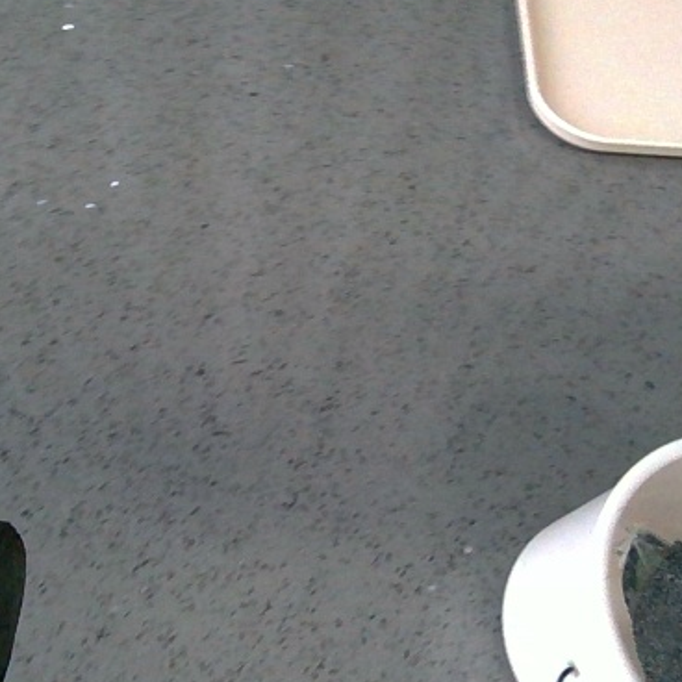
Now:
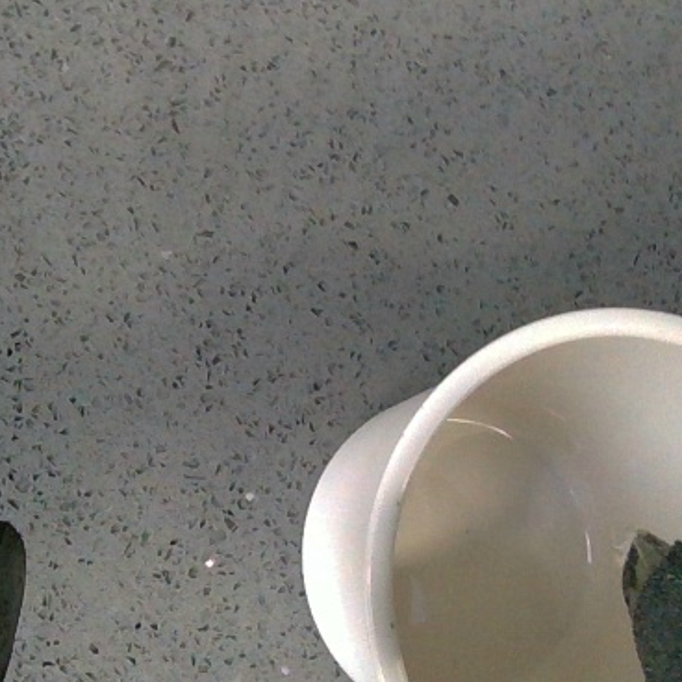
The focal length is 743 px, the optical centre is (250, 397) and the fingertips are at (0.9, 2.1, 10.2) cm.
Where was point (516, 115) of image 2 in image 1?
out of view
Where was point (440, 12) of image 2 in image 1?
[656, 260]
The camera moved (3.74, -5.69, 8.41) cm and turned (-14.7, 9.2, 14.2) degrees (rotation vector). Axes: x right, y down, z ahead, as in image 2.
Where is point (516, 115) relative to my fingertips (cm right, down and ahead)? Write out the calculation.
Same point in image 1: out of view, so can't triangulate
Depth ≈ 22.4 cm
Right of the camera = (x - centre x) * depth / focal length = (516 - 250) * 22.4 / 743 = 8.0 cm
Down from the camera = (y - centre y) * depth / focal length = (115 - 397) * 22.4 / 743 = -8.5 cm
From the fingertips = (right, down, depth) - fingertips = (8.0, -8.5, 22.4) - (0.9, 2.1, 10.2) = (7.1, -10.6, 12.2) cm
Is that point where the fingertips would close? no
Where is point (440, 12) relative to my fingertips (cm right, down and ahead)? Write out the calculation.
Same point in image 1: (656, 260)
Lens distortion: small, but there's too little parallax to triangulate reliably
Depth ≈ 22.8 cm
Right of the camera ≈ 5.9 cm
Down from the camera ≈ -12.0 cm
From the fingertips = (right, down, depth) - fingertips = (5.9, -12.0, 22.8) - (0.9, 2.1, 10.2) = (5.0, -14.1, 12.6) cm
Is that point where the fingertips would close? no
